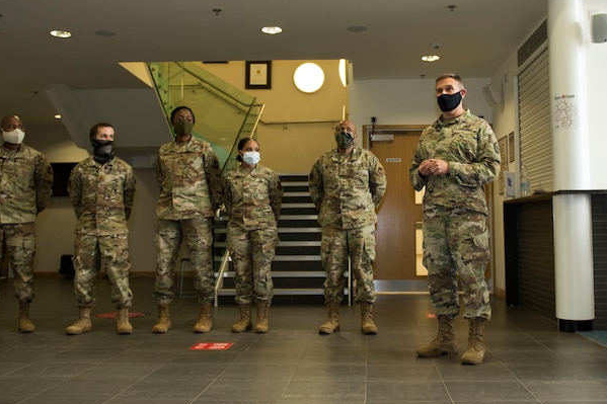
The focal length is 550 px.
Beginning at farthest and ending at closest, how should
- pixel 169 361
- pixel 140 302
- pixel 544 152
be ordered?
1. pixel 140 302
2. pixel 544 152
3. pixel 169 361

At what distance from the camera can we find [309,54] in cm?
709

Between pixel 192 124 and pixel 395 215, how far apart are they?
13.7 ft

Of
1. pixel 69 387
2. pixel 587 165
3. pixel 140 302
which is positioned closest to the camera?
pixel 69 387

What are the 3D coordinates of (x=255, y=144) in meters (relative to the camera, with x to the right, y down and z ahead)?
(-0.42, -0.52, 4.98)

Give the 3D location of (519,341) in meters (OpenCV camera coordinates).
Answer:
(1.70, 1.10, 4.22)

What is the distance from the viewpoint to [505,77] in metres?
7.07

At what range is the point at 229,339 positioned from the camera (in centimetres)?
449

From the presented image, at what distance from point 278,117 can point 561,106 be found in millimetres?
6970

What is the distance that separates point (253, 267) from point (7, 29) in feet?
13.3

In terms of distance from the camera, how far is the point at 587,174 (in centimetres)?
462

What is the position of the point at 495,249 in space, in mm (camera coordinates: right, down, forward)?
(2642, 657, 7419)

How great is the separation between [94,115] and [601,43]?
7.85 m

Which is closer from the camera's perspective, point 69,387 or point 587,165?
point 69,387

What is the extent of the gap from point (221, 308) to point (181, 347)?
2302 millimetres

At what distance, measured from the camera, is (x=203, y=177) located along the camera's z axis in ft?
15.9

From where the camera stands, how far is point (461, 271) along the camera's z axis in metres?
3.50

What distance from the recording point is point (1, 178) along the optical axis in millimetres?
4929

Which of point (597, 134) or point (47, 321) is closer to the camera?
point (597, 134)

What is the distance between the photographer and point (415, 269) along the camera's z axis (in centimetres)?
812

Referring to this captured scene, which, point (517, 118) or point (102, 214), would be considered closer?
point (102, 214)

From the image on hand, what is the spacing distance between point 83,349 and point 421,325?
2.88 m

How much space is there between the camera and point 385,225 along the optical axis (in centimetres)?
824
